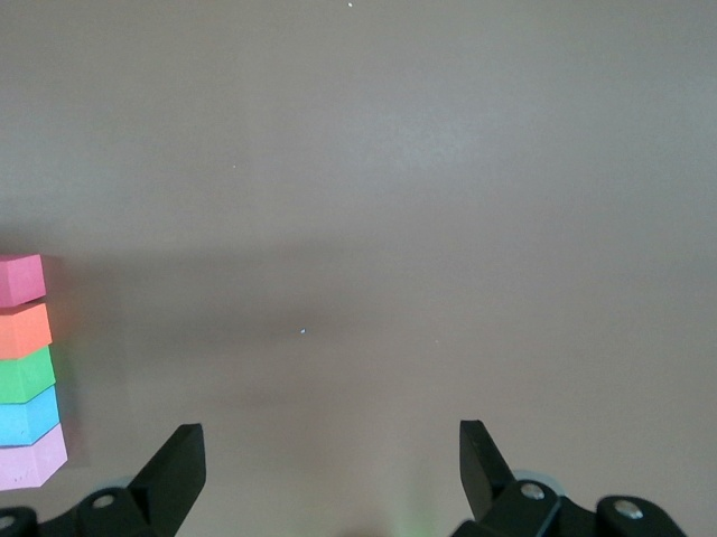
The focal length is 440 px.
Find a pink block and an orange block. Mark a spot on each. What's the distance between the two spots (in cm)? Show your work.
Pink block: at (28, 467), depth ≈ 59.9 cm
Orange block: at (26, 335), depth ≈ 57.8 cm
Gap in the image plane ≈ 18.8 cm
Depth gap = 59.9 − 57.8 = 2.1 cm
Straight-line distance = √(gap in the image plane² + depth gap²) = √(18.8² + 2.1²) = 18.9 cm
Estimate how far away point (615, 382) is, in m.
0.654
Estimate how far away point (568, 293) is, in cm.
62.5
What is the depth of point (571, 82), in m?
0.566
